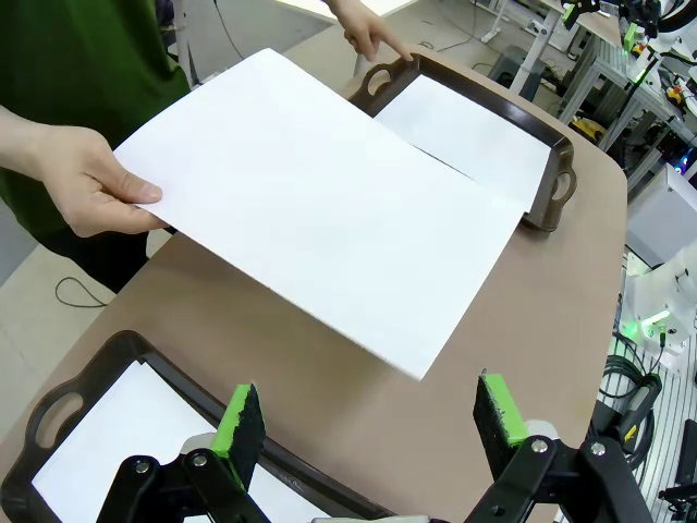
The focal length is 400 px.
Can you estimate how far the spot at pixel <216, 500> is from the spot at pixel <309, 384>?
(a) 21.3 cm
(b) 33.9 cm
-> (b) 33.9 cm
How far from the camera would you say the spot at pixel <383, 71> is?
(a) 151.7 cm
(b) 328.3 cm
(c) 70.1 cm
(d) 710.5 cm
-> (c) 70.1 cm
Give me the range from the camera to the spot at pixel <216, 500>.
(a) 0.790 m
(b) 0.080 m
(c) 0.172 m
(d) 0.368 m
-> (b) 0.080 m
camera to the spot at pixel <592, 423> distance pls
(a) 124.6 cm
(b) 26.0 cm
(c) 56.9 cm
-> (c) 56.9 cm
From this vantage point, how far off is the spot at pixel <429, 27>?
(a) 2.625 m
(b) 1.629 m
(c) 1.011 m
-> (a) 2.625 m
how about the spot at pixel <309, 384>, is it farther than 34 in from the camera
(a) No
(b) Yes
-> (a) No
